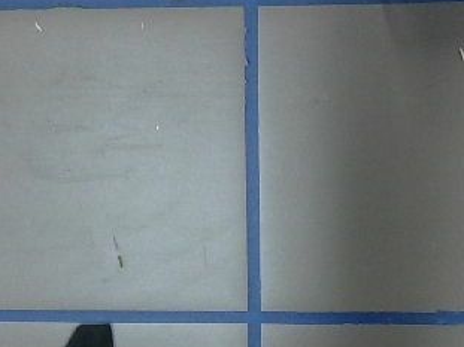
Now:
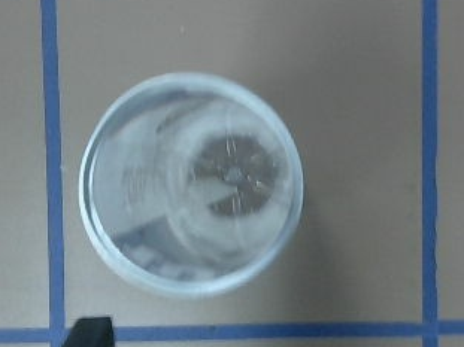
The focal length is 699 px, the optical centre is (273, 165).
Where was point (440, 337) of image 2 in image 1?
out of view
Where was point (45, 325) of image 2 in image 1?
out of view
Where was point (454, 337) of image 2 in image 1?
out of view
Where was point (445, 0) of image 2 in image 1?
out of view
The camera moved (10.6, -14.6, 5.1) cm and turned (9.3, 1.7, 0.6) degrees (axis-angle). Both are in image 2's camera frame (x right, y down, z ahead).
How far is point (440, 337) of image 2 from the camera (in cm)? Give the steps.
Match in image 1: out of view, so can't triangulate
Depth by eye ≈ 44.3 cm
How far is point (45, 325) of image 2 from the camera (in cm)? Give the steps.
Match in image 1: out of view, so can't triangulate
Depth by eye ≈ 44.8 cm
